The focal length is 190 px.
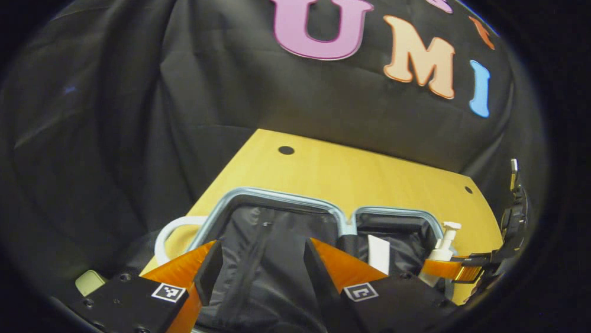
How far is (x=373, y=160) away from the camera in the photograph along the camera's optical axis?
25.86 inches

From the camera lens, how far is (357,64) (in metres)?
0.507

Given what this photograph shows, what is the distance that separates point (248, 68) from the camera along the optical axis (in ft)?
1.800

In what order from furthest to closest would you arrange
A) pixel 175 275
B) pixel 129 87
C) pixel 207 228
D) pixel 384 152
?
pixel 384 152 → pixel 129 87 → pixel 207 228 → pixel 175 275

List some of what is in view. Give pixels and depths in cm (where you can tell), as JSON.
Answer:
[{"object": "suitcase", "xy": [283, 197], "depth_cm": 34.5}, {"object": "white flat product", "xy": [378, 253]}]

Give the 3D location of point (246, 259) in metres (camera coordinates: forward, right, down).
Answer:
(0.252, -0.069, 0.164)

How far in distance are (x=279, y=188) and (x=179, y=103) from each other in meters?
0.547

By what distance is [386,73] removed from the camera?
0.511 metres

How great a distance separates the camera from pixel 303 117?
663 mm

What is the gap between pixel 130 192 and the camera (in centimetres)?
51.4

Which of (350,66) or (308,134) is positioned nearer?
(350,66)

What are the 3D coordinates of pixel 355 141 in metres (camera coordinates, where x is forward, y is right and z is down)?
(0.706, 0.234, -0.106)

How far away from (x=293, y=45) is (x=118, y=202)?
0.885m

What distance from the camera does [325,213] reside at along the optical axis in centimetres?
34.7

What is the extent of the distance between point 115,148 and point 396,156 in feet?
3.478

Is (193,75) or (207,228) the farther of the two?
(193,75)

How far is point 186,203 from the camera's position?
0.800 metres

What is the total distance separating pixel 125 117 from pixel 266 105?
1.672 feet
